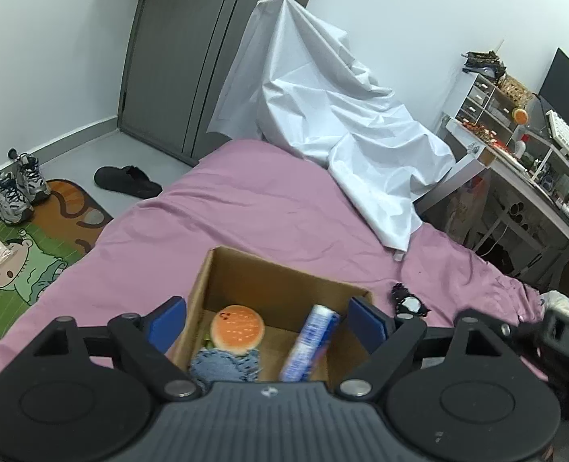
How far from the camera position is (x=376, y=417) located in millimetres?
50

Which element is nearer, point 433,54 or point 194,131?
point 433,54

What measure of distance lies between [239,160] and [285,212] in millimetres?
154

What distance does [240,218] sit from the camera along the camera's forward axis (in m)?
0.435

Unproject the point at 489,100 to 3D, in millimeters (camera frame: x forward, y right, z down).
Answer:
(718, 656, -409)

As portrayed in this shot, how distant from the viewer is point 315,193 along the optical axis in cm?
55.5

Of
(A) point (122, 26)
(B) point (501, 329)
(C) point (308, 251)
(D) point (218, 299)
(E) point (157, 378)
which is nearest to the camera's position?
(E) point (157, 378)

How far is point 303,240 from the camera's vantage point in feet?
1.466

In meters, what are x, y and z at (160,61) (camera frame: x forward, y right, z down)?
(1.123, -0.556, -0.777)

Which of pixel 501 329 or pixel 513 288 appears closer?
pixel 501 329

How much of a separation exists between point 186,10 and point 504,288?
1.481 m

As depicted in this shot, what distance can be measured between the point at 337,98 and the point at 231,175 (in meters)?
0.439

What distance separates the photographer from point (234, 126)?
781 millimetres

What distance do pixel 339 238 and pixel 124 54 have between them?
1.374m

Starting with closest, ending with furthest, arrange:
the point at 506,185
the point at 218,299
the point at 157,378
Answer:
1. the point at 157,378
2. the point at 218,299
3. the point at 506,185

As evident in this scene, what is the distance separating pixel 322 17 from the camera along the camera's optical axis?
2.837 feet

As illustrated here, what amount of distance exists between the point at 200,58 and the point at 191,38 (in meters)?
0.103

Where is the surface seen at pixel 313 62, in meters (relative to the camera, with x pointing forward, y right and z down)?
(0.707, 0.082, -0.449)

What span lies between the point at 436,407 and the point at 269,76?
2.196 ft

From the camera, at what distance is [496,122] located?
2.443 feet

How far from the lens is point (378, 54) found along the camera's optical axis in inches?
34.60

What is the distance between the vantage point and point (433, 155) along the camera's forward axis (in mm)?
691

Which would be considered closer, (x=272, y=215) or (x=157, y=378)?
(x=157, y=378)
